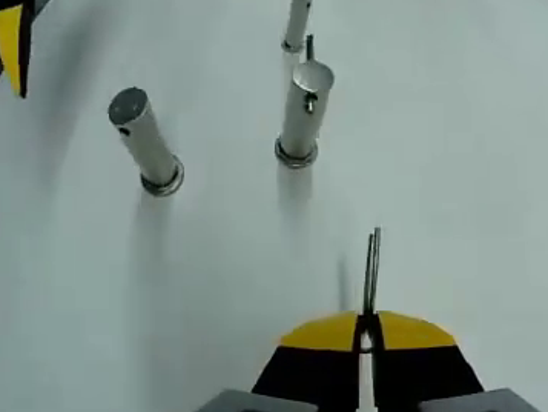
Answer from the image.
- Which is further into the scene, point [85, 240] or point [235, 397]? Tell me briefly.
- Point [85, 240] is further.
- Checking: how far is point [381, 275] from my camera right now? Tell me briefly.
- 168 millimetres from the camera.
- Okay, point [392, 91] versus point [161, 389]: which one's closer to the camera? Tell me briefly.
- That would be point [161, 389].
- How far away from the viewer does point [472, 54] sit? Tell me briefly.
- It's about 245 millimetres away.
- From the camera, how far is point [436, 263]? Tell me briefly.
- Looks like 171 millimetres.
